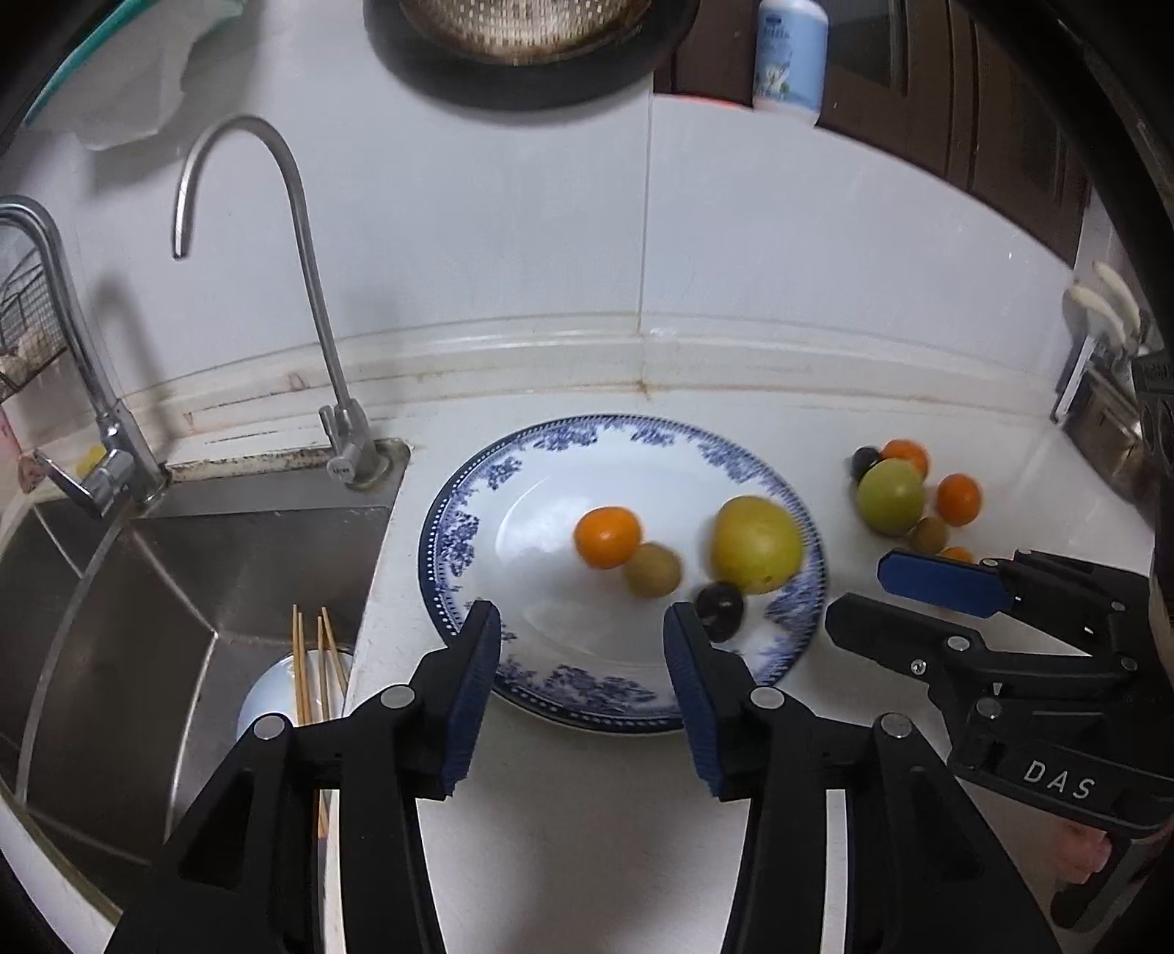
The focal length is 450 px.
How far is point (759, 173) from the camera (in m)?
0.263
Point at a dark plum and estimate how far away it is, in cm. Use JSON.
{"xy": [720, 610], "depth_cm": 19.2}
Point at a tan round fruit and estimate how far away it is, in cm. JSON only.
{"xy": [654, 569], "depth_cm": 21.1}
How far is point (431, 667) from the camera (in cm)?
9.0
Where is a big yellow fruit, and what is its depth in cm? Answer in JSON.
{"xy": [756, 544], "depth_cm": 19.3}
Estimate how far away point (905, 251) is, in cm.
29.8
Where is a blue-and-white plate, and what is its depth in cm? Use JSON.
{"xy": [470, 507], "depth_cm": 25.4}
